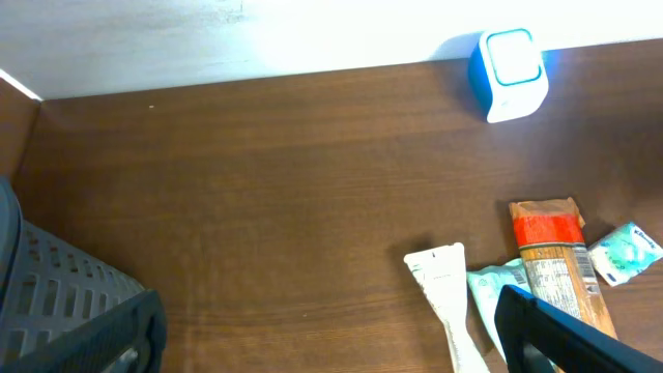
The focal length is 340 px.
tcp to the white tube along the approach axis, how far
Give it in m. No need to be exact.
Along the tool axis, the white tube sits beyond the tool tip by 0.28 m.
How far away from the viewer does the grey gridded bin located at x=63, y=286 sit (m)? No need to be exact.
The z-distance from the camera to the grey gridded bin is 0.28 m.
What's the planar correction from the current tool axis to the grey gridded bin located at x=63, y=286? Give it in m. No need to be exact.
To line the gripper up with the grey gridded bin located at x=63, y=286 in its own frame, it should move 0.23 m left and 0.13 m down.
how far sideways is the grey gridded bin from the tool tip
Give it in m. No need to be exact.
Compared with the fingertips, the grey gridded bin sits off to the side by 0.23 m left.
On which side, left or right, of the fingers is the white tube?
Relative to the gripper, the white tube is on the right.
